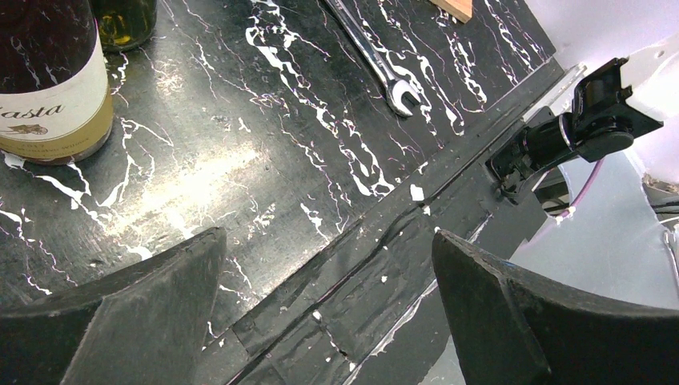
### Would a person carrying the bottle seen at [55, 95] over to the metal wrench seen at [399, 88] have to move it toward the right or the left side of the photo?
right

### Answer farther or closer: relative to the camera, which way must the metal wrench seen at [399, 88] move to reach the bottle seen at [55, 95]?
closer

